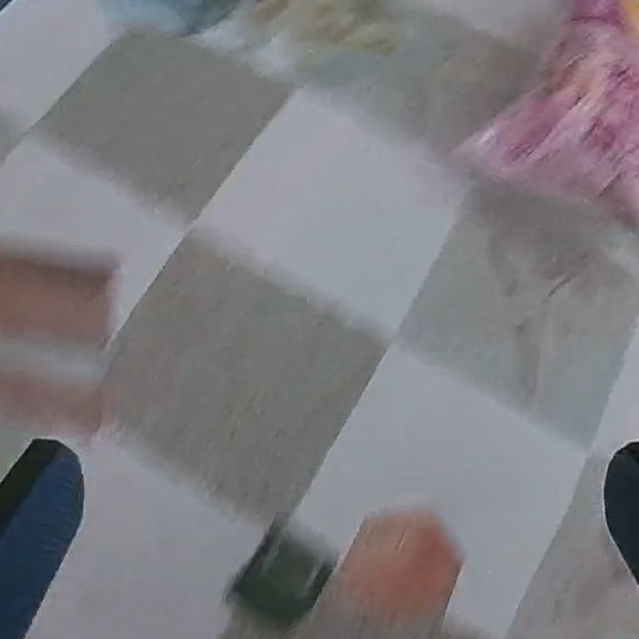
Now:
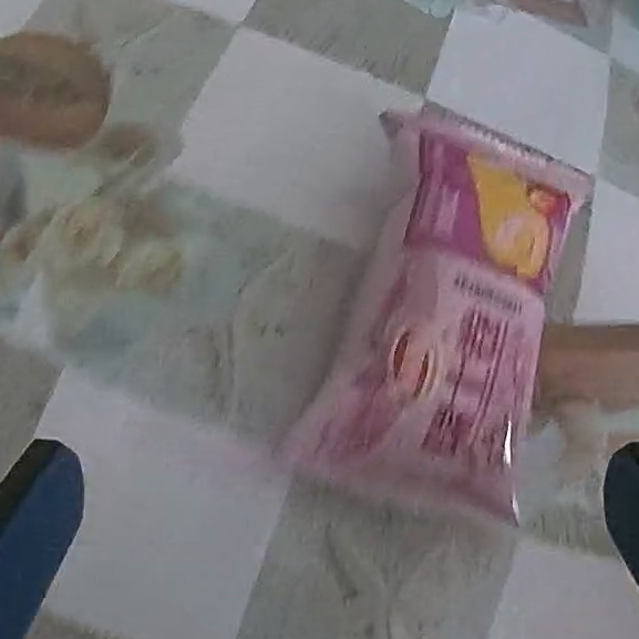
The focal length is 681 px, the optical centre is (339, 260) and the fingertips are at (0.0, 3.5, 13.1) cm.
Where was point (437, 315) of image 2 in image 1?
[595, 57]
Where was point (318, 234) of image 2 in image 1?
[500, 39]
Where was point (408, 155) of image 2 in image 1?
out of view
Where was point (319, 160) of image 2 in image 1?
out of view
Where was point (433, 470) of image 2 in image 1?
[587, 172]
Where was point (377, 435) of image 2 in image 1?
[545, 131]
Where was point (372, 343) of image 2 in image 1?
[544, 74]
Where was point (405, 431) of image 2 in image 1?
[568, 127]
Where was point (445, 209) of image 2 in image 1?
[601, 0]
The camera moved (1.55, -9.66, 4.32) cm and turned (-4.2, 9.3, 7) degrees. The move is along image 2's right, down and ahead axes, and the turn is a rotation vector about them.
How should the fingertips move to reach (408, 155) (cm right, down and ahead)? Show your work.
Match in image 1: out of view, so can't triangulate
Depth by eye ~ 17.8 cm
Right of the camera = (x - centre x) * depth / focal length = (408 - 339) * 17.8 / 681 = 1.8 cm
Down from the camera = (y - centre y) * depth / focal length = (155 - 260) * 17.8 / 681 = -2.7 cm
Offset = (right, down, depth) - fingertips = (1.8, -2.7, 17.8) - (0.0, 3.5, 13.1) = (1.8, -6.2, 4.7) cm
Would the fingertips close on that exact spot? no
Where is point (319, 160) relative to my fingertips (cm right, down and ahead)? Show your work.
Match in image 1: out of view, so can't triangulate
Depth by eye ~ 20.5 cm
Right of the camera = (x - centre x) * depth / focal length = (319 - 339) * 20.5 / 681 = -0.6 cm
Down from the camera = (y - centre y) * depth / focal length = (160 - 260) * 20.5 / 681 = -3.0 cm
Offset = (right, down, depth) - fingertips = (-0.6, -3.0, 20.5) - (0.0, 3.5, 13.1) = (-0.6, -6.5, 7.4) cm
Would the fingertips close on that exact spot? no
